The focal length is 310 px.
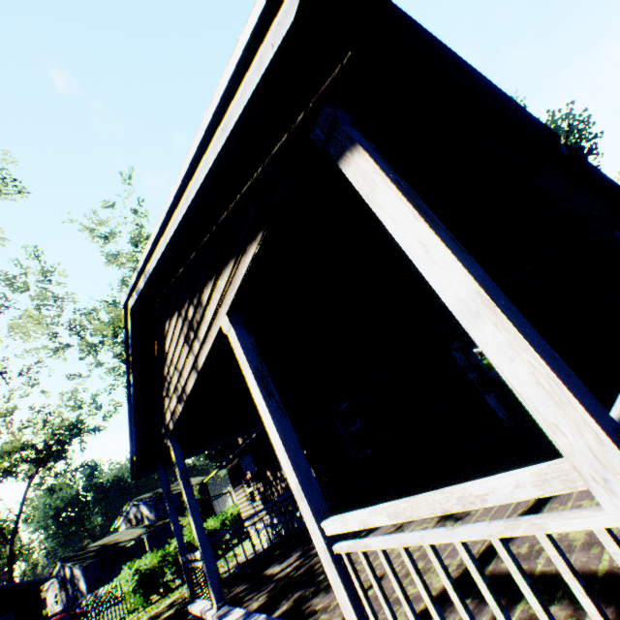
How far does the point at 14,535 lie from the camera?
39.9m

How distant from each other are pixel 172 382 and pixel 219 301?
325cm

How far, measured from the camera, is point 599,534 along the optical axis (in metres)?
1.33

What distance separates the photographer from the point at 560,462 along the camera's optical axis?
55.8 inches

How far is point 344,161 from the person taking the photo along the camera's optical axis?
2057mm

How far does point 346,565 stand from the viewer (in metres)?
2.80

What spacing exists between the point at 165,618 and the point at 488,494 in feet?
57.9

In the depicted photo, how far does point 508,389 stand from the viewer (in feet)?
50.0

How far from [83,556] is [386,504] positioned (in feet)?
184

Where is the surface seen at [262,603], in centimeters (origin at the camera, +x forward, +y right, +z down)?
(530, -82, 501)

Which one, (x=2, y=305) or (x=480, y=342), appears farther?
(x=2, y=305)

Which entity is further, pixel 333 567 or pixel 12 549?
pixel 12 549

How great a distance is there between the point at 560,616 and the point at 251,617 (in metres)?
4.48

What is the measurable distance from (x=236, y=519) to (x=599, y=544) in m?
27.8

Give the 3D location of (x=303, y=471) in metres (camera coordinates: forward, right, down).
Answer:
(3.12, -0.06, 1.62)

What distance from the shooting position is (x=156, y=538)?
148 ft

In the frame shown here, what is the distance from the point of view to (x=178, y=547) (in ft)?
26.4

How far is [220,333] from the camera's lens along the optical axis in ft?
13.6

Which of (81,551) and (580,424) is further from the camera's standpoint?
(81,551)

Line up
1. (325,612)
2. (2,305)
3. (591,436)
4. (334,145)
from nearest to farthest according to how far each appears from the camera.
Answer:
(591,436)
(334,145)
(325,612)
(2,305)

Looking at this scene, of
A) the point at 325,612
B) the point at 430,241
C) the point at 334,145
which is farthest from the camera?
the point at 325,612

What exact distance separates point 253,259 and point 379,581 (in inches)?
118

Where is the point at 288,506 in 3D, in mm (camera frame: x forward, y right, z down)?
(13523, -951, 8558)
